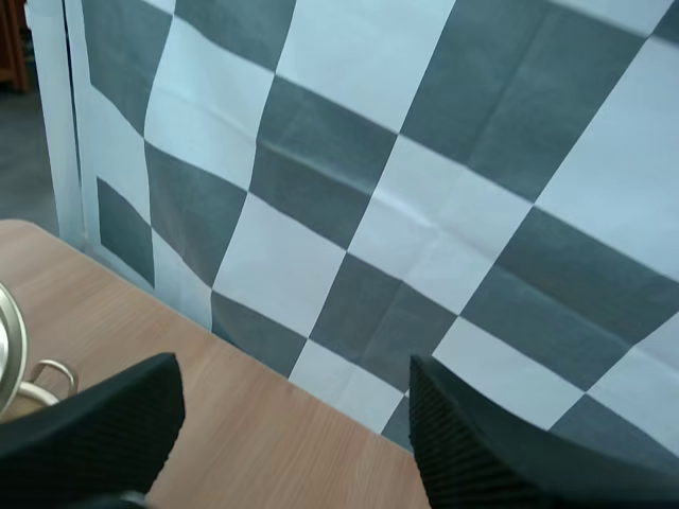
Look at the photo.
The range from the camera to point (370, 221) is 0.49 metres.
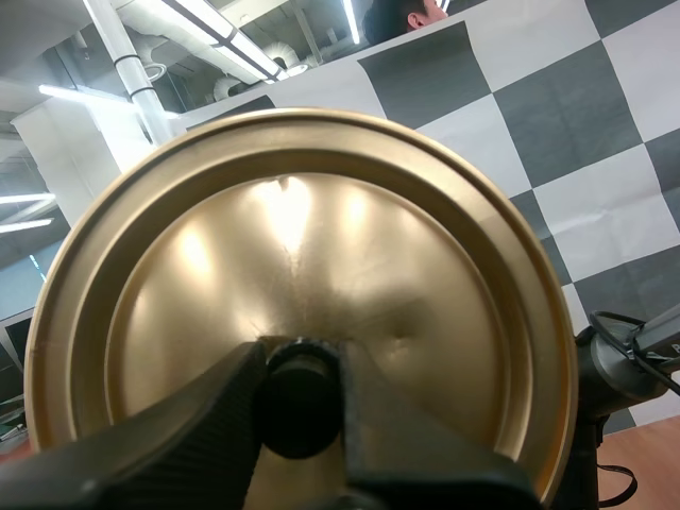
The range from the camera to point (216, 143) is 0.15 metres.
